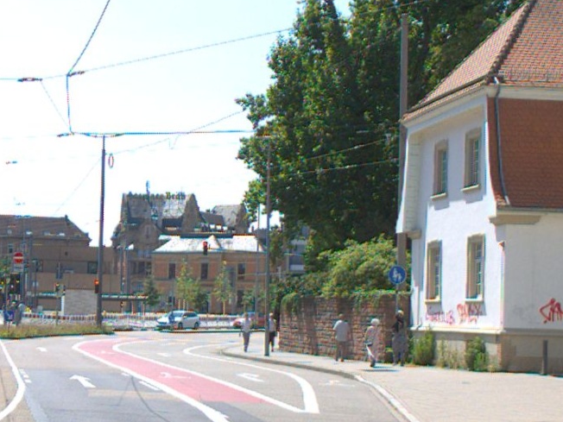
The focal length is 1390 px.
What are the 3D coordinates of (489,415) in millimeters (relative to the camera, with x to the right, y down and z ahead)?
(3644, 3456, 25277)

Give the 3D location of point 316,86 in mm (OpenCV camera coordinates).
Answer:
(1409, -4961, 59865)

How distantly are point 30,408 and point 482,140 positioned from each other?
2501cm

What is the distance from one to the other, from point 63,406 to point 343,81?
130ft

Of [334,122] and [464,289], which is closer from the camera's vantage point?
[464,289]

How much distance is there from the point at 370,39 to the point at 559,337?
74.9ft

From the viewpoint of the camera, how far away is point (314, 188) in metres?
61.3

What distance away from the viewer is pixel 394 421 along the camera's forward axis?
24.3 metres

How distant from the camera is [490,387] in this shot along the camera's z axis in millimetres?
33547

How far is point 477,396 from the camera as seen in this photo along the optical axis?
30.5 meters

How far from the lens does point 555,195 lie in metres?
40.5

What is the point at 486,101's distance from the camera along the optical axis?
137 feet

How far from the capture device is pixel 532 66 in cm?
4287

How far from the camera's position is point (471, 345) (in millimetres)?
42205

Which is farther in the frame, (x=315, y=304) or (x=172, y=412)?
(x=315, y=304)

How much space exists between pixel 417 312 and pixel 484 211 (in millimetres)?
6731

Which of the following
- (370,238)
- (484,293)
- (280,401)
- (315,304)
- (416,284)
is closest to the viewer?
(280,401)

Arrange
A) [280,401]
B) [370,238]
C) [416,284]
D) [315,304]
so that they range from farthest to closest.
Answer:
[315,304], [370,238], [416,284], [280,401]

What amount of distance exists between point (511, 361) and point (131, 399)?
18423mm

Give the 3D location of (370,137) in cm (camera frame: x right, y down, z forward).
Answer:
(368, -295, 6076)

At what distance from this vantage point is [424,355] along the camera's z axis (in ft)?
152

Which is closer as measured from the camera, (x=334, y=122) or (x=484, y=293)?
(x=484, y=293)

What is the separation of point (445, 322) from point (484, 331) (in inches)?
158
